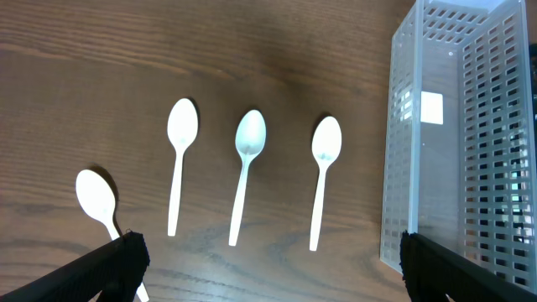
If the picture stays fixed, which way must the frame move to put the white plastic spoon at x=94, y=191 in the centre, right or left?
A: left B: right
A
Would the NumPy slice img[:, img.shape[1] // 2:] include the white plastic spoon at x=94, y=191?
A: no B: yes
A
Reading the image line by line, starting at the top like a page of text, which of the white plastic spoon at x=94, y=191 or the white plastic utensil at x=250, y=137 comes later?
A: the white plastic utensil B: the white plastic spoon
B
